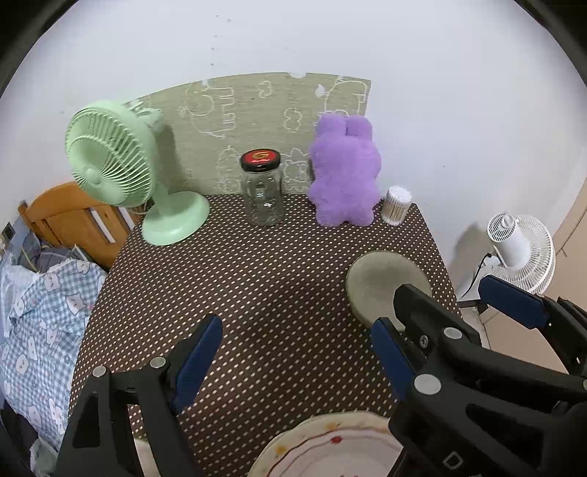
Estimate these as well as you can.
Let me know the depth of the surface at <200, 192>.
20.9 inches.
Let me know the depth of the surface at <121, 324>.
11.8 inches.
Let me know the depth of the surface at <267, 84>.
13.3 inches.
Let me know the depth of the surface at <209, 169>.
19.0 inches.
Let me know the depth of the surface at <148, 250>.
16.1 inches.
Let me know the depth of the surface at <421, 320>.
3.1 inches.
